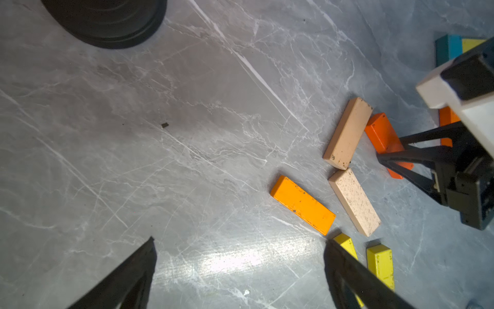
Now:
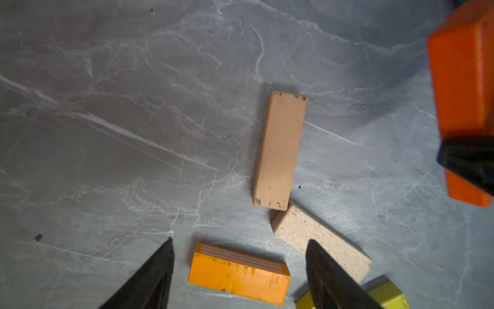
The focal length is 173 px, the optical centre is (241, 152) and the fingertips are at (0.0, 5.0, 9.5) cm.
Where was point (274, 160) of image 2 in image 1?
[348, 136]
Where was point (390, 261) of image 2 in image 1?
[384, 230]
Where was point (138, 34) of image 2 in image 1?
[292, 28]
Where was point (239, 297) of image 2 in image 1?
[302, 220]
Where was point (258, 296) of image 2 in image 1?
[314, 223]
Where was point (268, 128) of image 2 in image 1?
[350, 116]
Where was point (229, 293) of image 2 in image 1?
[297, 215]
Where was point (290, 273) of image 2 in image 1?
[335, 214]
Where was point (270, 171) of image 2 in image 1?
[345, 141]
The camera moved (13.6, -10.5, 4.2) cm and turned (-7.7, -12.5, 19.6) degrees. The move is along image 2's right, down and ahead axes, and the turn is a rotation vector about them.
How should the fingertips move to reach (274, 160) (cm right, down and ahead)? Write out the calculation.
In image 1: (348, 136)
Lens distortion: small
With the camera's turn undone = (348, 136) rotated by (7.7, 12.5, -19.6) degrees = (395, 56)
Parallax in x = 395 - 274 = 121 px
Pixels from centre = 395 - 241 = 154 px
Depth = (focal length * move right - pixels from centre * move ahead) / parallax = (173 * 13.6 - 154 * 4.2) / 121 = (2352.8 - 646.8) / 121 = 1706 / 121 = 14.1 cm
Right of the camera = (x - centre x) * depth / focal length = (274 - 241) * 14.1 / 173 = 2.7 cm
Down from the camera = (y - centre y) * depth / focal length = (160 - 152) * 14.1 / 173 = 0.7 cm
Offset = (right, down, depth) - fingertips = (2.7, 0.7, 14.1) - (0.0, 5.0, 9.5) = (2.7, -4.3, 4.6) cm
Between the fingers? no
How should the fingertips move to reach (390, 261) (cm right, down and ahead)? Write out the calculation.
In image 1: (384, 230)
Lens distortion: small
With the camera's turn undone = (384, 230) rotated by (7.7, 12.5, -19.6) degrees = (475, 150)
Parallax in y = 150 - 261 = -111 px
Pixels from centre = 150 - 152 = -2 px
Depth = (focal length * move down - pixels from centre * move ahead) / parallax = (173 * (-10.5) - (-2) * 4.2) / (-111) = (-1816.5 - (-8.4)) / (-111) = -1808.1 / (-111) = 16.3 cm
Right of the camera ~ 14.1 cm
Down from the camera ~ 9.7 cm
Offset = (right, down, depth) - fingertips = (14.1, 9.7, 16.3) - (0.0, 5.0, 9.5) = (14.1, 4.7, 6.8) cm
Between the fingers? no
